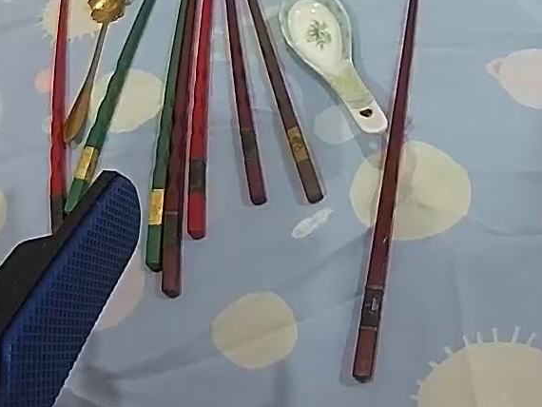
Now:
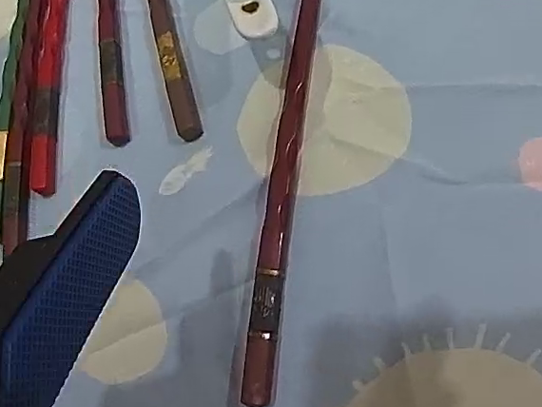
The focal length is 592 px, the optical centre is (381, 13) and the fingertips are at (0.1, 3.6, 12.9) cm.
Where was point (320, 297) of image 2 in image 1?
[408, 306]
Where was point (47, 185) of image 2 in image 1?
[199, 230]
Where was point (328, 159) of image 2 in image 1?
[414, 216]
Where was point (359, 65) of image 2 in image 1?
[435, 155]
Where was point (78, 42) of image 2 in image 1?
[219, 128]
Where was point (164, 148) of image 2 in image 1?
[294, 207]
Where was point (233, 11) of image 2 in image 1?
[353, 115]
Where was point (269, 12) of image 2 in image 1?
[381, 117]
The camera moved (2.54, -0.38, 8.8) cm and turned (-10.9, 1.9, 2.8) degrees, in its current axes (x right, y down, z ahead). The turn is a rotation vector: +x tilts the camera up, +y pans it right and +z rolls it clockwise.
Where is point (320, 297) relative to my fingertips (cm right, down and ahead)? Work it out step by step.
Same point in image 1: (408, 306)
Lens distortion: too large to triangulate
Depth ~ 15.1 cm
Right of the camera ~ -1.7 cm
Down from the camera ~ 7.9 cm
Offset = (right, down, depth) - fingertips = (-1.7, 7.9, 15.1) - (0.1, 3.6, 12.9) = (-1.8, 4.3, 2.2) cm
Is that point where the fingertips would close? no
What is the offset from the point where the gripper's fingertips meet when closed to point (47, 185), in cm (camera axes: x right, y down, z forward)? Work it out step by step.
Same point in image 1: (199, 230)
Lens distortion: too large to triangulate
Depth ~ 16.7 cm
Right of the camera ~ -11.1 cm
Down from the camera ~ 5.7 cm
Offset = (right, down, depth) - fingertips = (-11.1, 5.7, 16.7) - (0.1, 3.6, 12.9) = (-11.2, 2.1, 3.8) cm
Is that point where the fingertips would close? no
